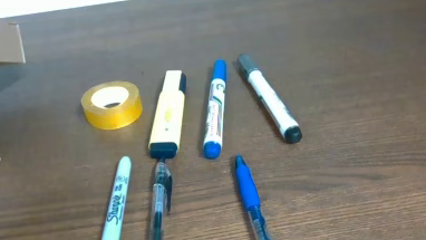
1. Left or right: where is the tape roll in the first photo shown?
Left.
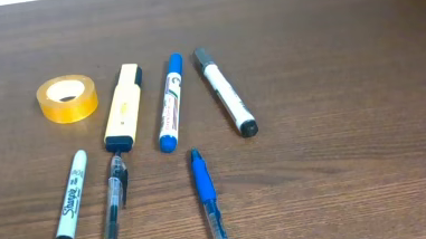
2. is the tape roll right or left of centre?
Left.
